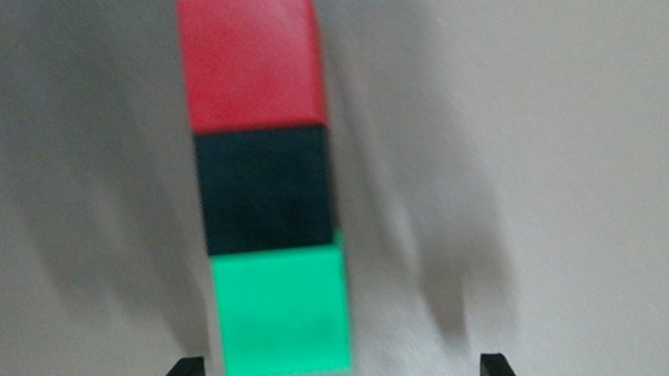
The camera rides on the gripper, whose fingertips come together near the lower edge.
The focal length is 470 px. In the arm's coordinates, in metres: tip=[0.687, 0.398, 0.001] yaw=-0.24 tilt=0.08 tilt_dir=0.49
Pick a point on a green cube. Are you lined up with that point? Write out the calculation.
Green cube: at (281, 299)
Going straight down, the gripper lands at: (343, 363)
Error right in the picture ~ -0.017 m
Error up in the picture ~ 0.034 m
Picture right, in the arm's axes = (cos(yaw), sin(yaw)) = (cos(-0.24), sin(-0.24)) = (0.971, -0.238)
Picture up, in the arm's axes = (-sin(yaw), cos(yaw)) = (0.238, 0.971)
Move = error right * picture right + error up * picture up = -0.017 * (0.971, -0.238) + 0.034 * (0.238, 0.971) = (-0.008, 0.037) m
New position = tip + move = (0.687, 0.398) + (-0.008, 0.037) = (0.679, 0.435) m
Distance to move = sqrt((-0.008)**2 + 0.037**2) = 0.038 m
Lined up (within 0.02 m)? 0.038 >= 0.02, so no
